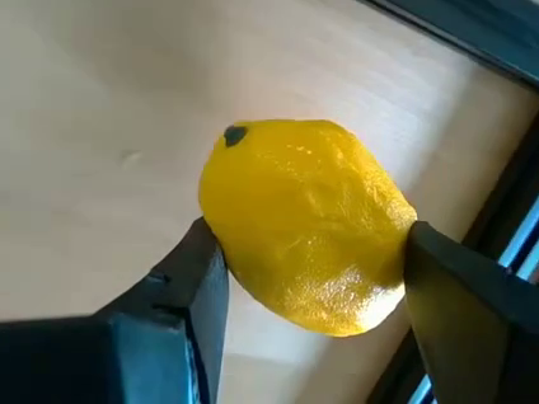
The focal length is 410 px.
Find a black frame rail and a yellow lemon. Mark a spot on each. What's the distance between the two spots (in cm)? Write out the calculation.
Black frame rail: pixel (529, 221), depth ~ 16.0 cm
Yellow lemon: pixel (305, 222), depth ~ 8.9 cm
Offset across the image ~ 9.3 cm
Depth offset = 16.0 - 8.9 = 7.1 cm
Distance = sqrt(offset across the image**2 + depth offset**2) = sqrt(9.3**2 + 7.1**2) = 11.7 cm
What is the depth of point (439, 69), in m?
0.149
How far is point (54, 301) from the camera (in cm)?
15.1
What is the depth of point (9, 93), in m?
0.123
